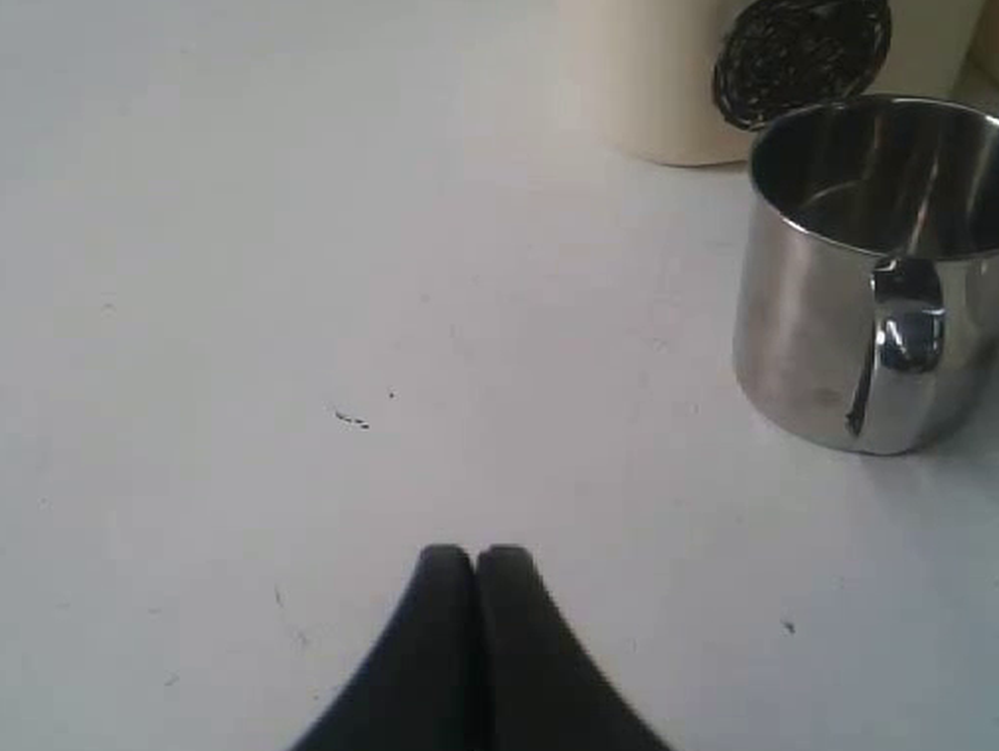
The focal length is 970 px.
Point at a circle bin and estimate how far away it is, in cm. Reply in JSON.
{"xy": [731, 36], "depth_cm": 37.4}
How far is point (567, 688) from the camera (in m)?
0.083
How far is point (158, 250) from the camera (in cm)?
42.2
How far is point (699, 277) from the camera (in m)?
0.377
